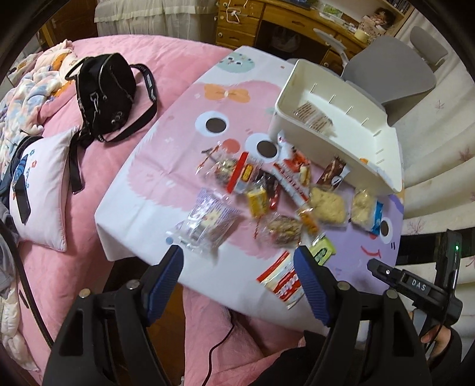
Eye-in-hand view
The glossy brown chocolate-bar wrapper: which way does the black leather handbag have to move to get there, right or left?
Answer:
right
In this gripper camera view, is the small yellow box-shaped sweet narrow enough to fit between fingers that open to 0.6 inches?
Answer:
No
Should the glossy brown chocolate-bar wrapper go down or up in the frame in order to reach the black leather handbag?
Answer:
up
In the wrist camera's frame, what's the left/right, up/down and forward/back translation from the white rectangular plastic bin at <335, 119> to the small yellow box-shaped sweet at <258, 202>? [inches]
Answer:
left by 9.1; down by 8.7; back by 4.7
